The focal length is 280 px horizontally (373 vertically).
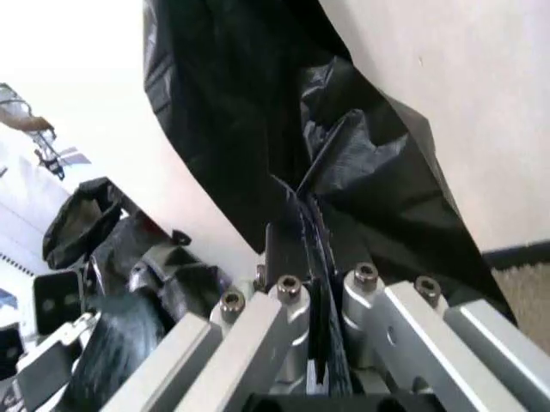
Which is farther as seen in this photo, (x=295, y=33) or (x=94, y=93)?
(x=94, y=93)

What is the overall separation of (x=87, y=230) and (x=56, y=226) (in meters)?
0.093

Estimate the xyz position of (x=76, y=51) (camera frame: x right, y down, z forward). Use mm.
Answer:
(-381, -229, 534)

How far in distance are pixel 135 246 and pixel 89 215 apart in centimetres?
32.2

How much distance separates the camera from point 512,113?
0.404 m

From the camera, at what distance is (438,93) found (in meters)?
0.413

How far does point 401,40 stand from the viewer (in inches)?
15.03

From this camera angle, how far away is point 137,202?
0.829 meters

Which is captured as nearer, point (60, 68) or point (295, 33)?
point (295, 33)

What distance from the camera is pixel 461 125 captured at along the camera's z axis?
436 mm

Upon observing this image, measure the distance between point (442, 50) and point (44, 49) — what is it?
71.2cm

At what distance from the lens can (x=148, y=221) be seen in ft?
3.035

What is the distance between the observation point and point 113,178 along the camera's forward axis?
77.8 cm

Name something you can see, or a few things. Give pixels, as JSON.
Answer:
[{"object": "garbage bag", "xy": [361, 172]}]

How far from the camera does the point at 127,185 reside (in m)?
0.787

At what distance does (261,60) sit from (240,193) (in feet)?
0.712

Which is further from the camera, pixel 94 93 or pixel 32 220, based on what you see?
pixel 32 220

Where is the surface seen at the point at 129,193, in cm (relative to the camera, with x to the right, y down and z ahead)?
(-41.9, -3.3, 81.0)
